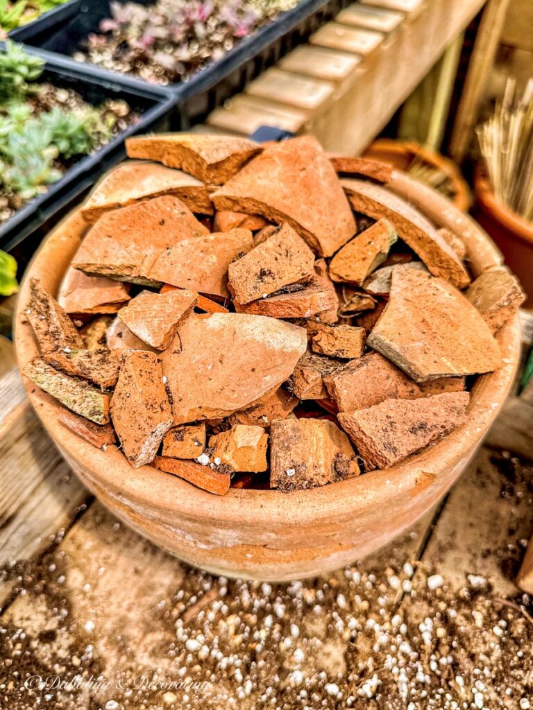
the wooden slat @ <256, 116> to the terracotta bowl @ <275, 515> straight line - 412 millimetres
range to the broken terracotta shard @ <293, 194> - 481 millimetres
far object the wooden slat @ <256, 116> vs the terracotta bowl @ <275, 515> - the wooden slat
the broken terracotta shard @ <293, 194> distance from the small clay pot in background @ <422, 159> - 575 millimetres
